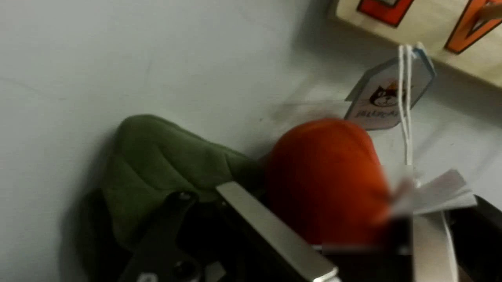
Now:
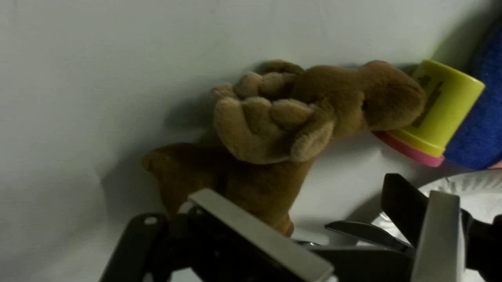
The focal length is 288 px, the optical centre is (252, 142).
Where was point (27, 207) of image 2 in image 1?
out of view
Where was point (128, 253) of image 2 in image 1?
on the gripper
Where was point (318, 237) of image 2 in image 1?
out of view
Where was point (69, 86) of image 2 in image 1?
out of view
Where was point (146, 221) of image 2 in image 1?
on the gripper
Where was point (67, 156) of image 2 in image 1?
out of view
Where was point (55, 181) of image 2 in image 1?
out of view
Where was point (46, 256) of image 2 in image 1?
out of view
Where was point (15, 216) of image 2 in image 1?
out of view
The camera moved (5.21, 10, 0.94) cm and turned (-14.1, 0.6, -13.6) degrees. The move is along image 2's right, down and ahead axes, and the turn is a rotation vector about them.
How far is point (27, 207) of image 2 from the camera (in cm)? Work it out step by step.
Same point in image 1: out of view, so can't triangulate
Estimated depth ≈ 27.5 cm
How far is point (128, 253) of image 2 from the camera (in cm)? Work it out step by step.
Same point in image 1: it moves with the camera, so can't triangulate
Estimated depth ≈ 8.5 cm
